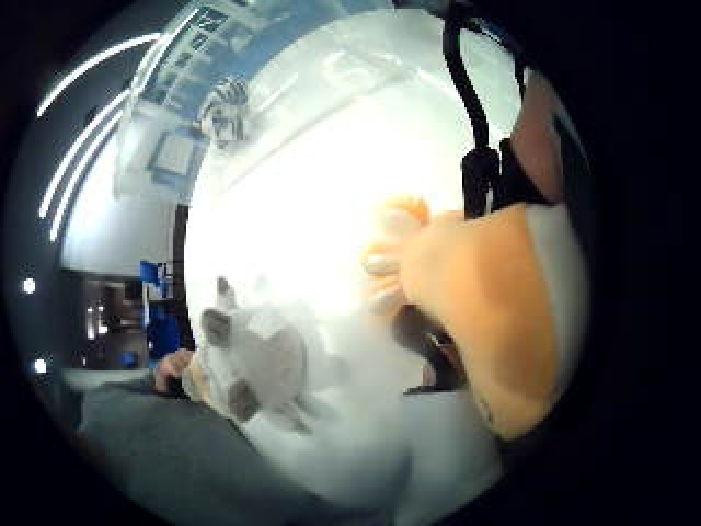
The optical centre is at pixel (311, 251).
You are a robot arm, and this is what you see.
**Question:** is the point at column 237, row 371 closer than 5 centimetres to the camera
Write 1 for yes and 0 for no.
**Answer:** 0

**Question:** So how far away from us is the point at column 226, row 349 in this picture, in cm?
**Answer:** roughly 10.7 centimetres

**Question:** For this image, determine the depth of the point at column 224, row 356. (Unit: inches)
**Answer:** roughly 4.2 inches

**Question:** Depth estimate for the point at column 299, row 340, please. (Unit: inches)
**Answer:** roughly 5.2 inches

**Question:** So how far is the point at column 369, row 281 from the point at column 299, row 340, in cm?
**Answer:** roughly 7.6 centimetres

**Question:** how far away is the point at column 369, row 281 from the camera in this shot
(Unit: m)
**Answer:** roughly 0.113 metres

